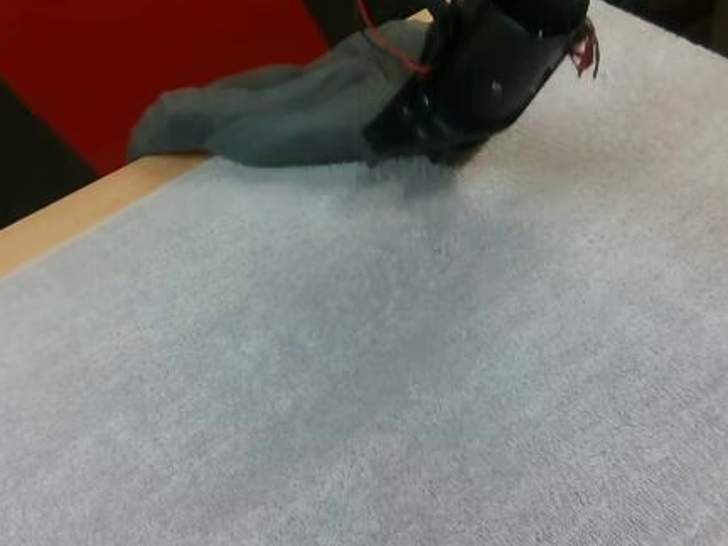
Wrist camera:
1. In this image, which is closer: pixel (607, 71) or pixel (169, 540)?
pixel (169, 540)
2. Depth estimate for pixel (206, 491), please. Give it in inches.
20.2 in
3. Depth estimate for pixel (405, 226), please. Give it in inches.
24.8 in
